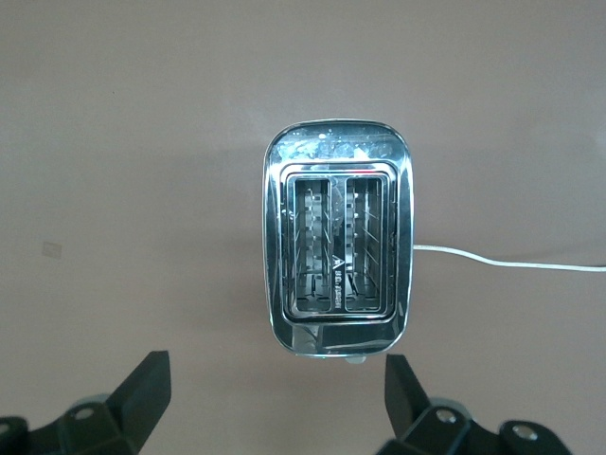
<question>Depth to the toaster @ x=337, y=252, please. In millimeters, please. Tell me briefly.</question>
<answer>The toaster @ x=337, y=252 sits about 380 millimeters away.</answer>
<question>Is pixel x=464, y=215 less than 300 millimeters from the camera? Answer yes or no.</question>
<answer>no</answer>
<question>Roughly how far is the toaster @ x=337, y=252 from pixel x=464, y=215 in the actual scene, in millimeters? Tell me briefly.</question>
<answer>274 millimeters</answer>
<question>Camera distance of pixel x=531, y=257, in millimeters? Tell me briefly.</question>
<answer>That's 560 millimeters.</answer>
